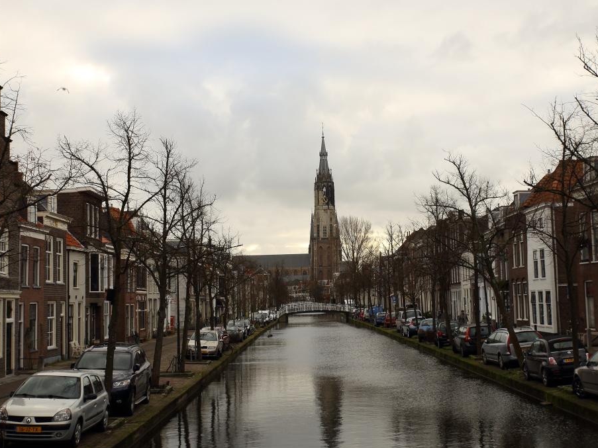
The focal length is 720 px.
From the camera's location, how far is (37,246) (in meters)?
37.1

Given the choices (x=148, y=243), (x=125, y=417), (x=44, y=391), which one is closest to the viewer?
(x=44, y=391)

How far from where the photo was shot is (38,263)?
36.9m

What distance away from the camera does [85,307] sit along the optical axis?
45.6m

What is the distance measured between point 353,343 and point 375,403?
32.8m

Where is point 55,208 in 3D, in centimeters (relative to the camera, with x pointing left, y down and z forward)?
(1352, -88, 4072)

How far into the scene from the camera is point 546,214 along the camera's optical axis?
46.6 meters

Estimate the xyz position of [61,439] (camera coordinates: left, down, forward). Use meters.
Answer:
(4.70, 4.28, 14.46)

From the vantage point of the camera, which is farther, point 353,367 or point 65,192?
point 65,192

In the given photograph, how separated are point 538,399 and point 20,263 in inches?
939

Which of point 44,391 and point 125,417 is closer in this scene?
point 44,391

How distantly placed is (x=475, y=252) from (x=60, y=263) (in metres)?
23.2

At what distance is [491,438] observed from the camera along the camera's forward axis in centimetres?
1588

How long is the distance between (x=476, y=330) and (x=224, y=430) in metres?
20.8

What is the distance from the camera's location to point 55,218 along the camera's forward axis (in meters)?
39.9

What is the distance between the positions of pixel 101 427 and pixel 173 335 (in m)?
52.1

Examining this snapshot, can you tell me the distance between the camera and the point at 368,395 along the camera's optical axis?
80.2 feet

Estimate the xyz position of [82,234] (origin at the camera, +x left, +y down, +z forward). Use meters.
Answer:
(13.88, 0.69, 46.82)

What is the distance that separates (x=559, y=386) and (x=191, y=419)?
11631mm

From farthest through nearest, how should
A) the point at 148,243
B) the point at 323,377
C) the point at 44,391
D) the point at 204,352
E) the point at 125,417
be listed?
the point at 204,352 > the point at 323,377 > the point at 148,243 > the point at 125,417 > the point at 44,391

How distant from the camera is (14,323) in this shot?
33148 mm

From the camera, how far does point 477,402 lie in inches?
872
